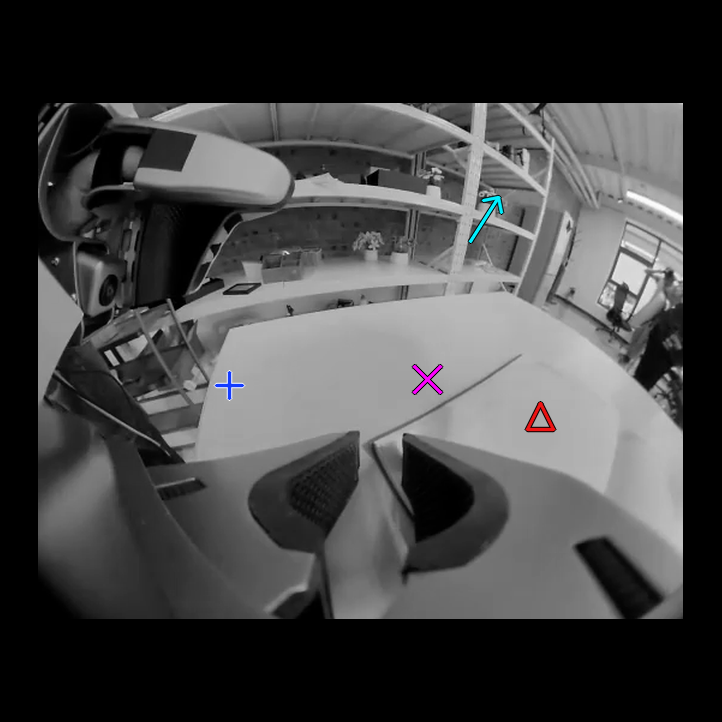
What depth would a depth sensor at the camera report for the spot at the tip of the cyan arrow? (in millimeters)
707 millimetres
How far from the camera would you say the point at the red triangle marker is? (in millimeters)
121 millimetres
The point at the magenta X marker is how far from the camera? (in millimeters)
162 millimetres
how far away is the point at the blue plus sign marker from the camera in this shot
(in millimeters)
153 millimetres
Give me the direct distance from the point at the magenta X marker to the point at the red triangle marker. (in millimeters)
118 millimetres
